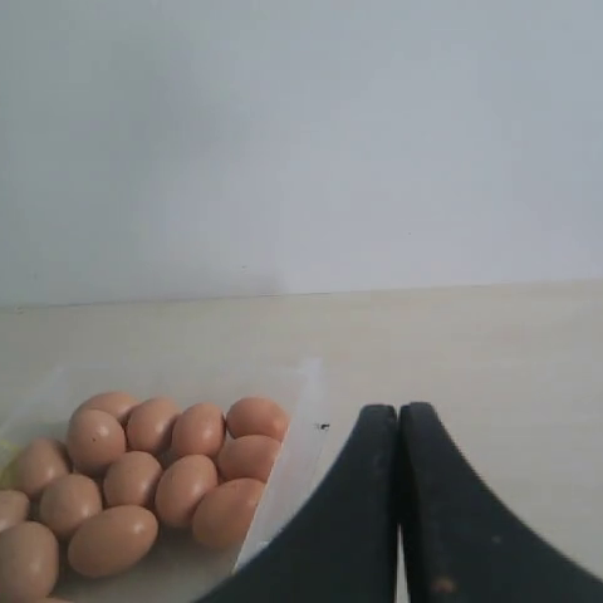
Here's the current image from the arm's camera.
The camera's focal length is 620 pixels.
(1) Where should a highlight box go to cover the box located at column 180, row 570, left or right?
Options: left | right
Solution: left
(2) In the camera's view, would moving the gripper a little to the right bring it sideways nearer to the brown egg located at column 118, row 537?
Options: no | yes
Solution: no
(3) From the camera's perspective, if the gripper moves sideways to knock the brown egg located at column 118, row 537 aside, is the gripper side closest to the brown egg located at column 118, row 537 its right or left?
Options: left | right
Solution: left
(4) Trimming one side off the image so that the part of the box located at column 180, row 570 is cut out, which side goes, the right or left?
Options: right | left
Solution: left
